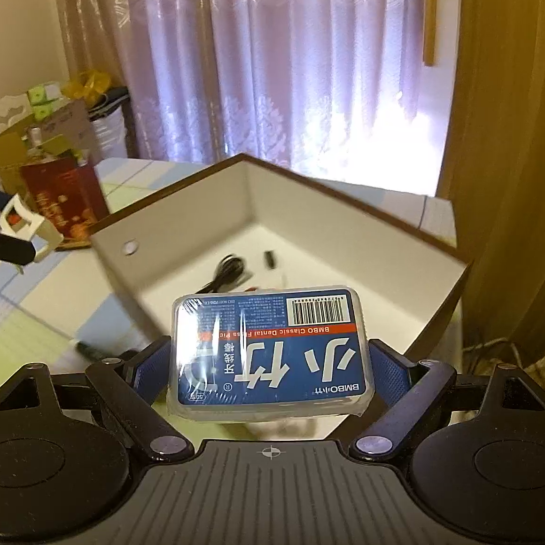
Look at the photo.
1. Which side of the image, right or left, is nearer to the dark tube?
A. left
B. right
A
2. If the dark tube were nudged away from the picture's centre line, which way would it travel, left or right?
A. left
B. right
A
